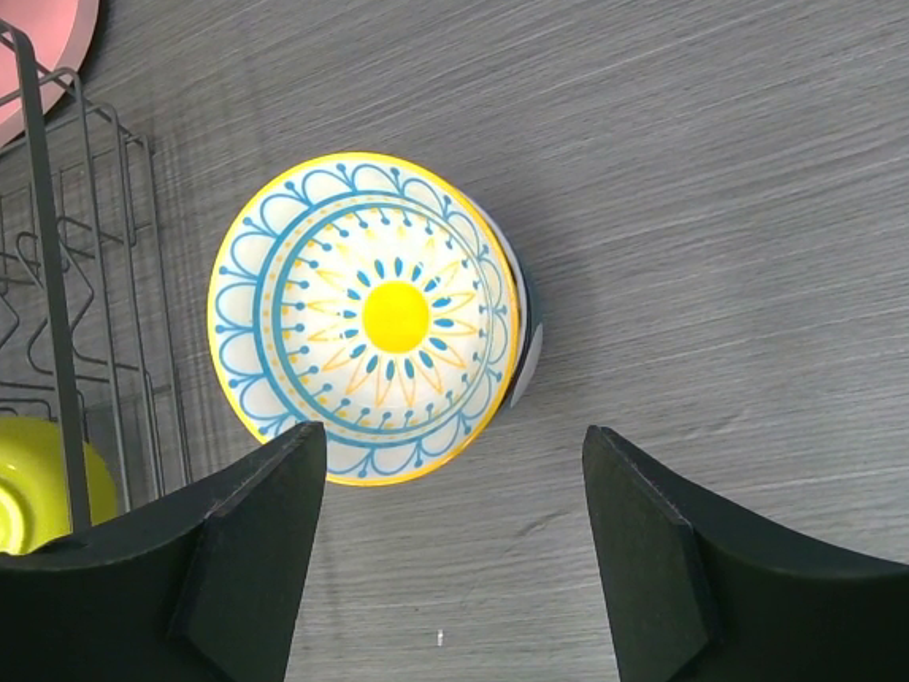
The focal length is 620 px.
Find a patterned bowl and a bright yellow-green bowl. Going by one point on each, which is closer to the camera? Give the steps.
Patterned bowl: at (362, 311), depth ≈ 27.2 cm
Bright yellow-green bowl: at (10, 497), depth ≈ 31.5 cm
Compare the depths: 27.2 < 31.5
Closer to the camera: patterned bowl
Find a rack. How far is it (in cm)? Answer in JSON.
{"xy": [81, 251], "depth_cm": 43.5}
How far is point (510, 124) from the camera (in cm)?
33.7
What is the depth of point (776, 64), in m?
0.29
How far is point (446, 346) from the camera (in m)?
0.26
